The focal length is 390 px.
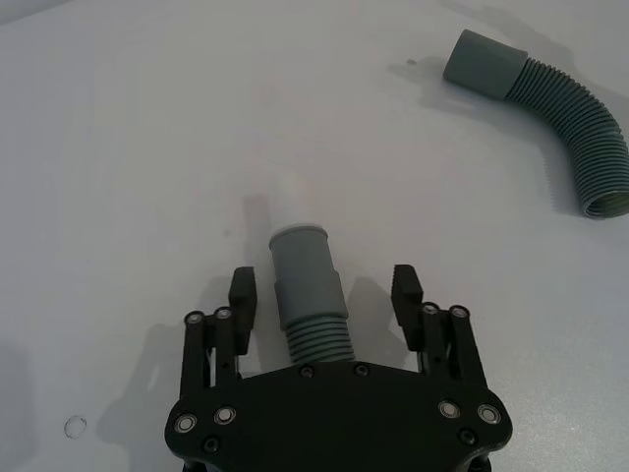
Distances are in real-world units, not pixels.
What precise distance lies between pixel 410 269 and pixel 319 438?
0.282 ft

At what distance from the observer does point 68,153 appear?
0.591 ft

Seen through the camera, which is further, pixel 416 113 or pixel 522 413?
pixel 416 113

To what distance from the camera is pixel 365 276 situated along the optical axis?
16.9 centimetres

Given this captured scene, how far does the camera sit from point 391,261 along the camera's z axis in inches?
6.85

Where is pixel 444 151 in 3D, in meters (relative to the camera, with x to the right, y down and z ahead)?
(0.070, -0.046, 0.208)

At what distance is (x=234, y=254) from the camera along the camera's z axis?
16.8cm

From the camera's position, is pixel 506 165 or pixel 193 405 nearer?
pixel 193 405

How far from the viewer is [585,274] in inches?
7.27

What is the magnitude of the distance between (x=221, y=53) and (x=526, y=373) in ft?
0.717

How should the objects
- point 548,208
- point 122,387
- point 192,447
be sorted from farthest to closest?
point 548,208 > point 122,387 > point 192,447

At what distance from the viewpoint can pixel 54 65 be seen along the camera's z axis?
7.95 inches

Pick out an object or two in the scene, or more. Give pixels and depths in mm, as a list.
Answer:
- grey cuff [299, 256]: 156 mm

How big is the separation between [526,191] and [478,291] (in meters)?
0.069

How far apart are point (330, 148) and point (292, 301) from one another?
3.35 inches

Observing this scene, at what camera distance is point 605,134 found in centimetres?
20.2

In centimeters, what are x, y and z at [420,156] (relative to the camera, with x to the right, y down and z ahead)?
(5.6, -4.2, 20.4)

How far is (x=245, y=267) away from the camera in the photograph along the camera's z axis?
6.35 inches
